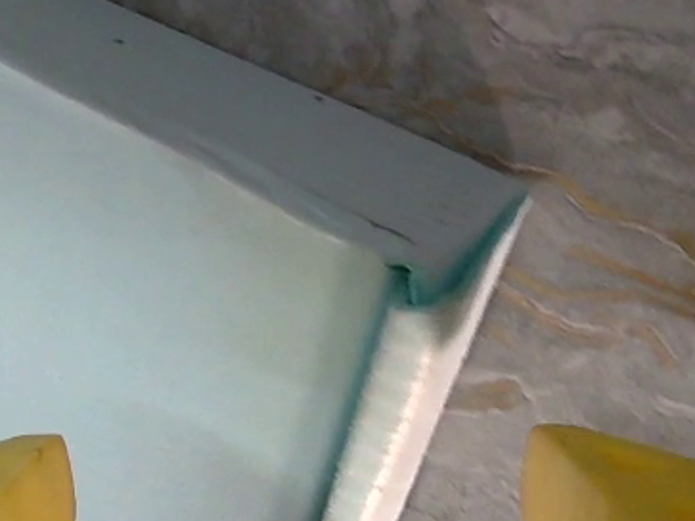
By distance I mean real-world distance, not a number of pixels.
[request] I want to know how far the spot at pixel <466, 441> is from the spot at pixel <110, 514>.
[reply] 6.6 cm.
[request] Find the distance between the spot at pixel <276, 190> and the camera.
[reply] 9.5 cm.
[request] How far from the camera would you say the spot at pixel <464, 175> is?
[reply] 11.4 cm.
[request] Using depth, how far is the spot at pixel <73, 372> from the spot at pixel <274, 4>?
[reply] 7.2 cm.
[request] From where this photo was taken, how far away is the spot at pixel <73, 372>?
[reply] 12.7 cm.
